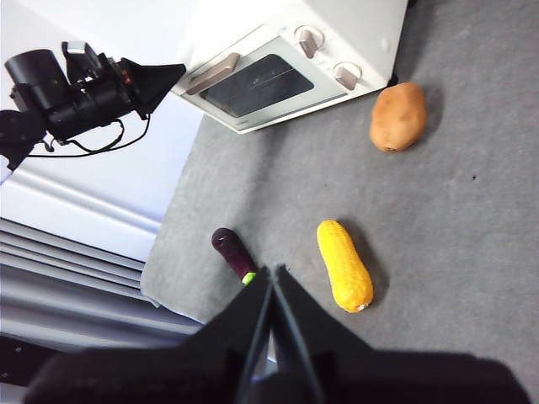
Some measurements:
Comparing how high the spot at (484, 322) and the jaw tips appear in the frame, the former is lower.
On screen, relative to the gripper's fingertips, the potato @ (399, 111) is higher.
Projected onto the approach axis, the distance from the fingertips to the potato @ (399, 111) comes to 0.35 metres.
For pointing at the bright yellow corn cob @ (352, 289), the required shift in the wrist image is down.
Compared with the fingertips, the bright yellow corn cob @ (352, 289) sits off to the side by 0.09 metres right.
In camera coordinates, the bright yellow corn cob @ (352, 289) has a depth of 0.42 metres.
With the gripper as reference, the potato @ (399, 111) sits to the right.
